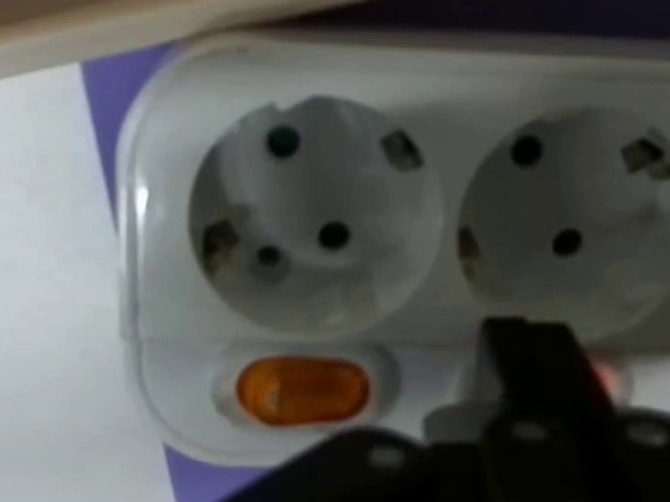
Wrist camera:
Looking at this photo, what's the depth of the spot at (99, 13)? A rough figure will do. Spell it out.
seventeen centimetres
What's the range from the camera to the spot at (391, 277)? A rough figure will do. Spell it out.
seventeen centimetres
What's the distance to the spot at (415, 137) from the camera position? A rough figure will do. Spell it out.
sixteen centimetres
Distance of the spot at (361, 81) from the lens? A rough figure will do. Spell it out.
fifteen centimetres
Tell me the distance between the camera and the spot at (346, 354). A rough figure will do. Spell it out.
seventeen centimetres
